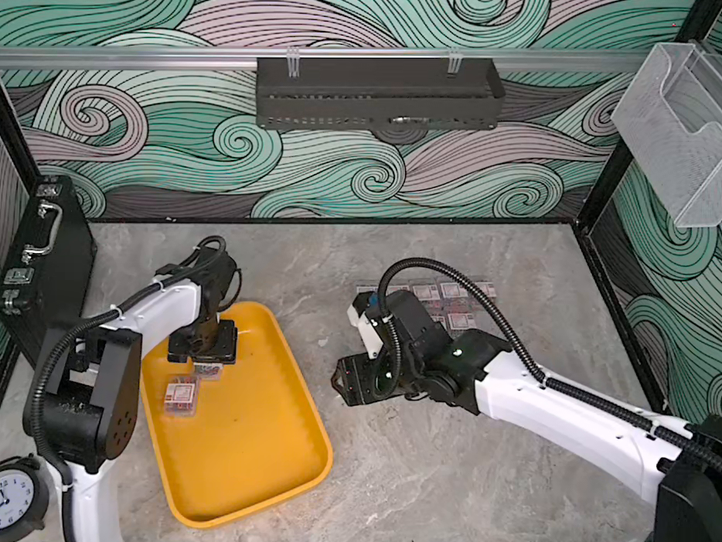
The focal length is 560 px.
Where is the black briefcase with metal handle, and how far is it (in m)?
(40, 299), 0.868 m
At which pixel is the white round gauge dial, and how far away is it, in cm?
(6, 499), 82.9 cm
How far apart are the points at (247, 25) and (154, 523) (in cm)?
81.4
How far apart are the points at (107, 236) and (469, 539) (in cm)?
89.4
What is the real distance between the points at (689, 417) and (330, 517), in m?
0.645
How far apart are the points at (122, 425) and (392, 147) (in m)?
0.810
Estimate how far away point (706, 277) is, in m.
0.926
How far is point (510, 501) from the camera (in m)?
0.853
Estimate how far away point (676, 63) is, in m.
0.944
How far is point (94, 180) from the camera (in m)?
1.196
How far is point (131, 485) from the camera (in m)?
0.871
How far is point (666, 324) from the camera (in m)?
1.021
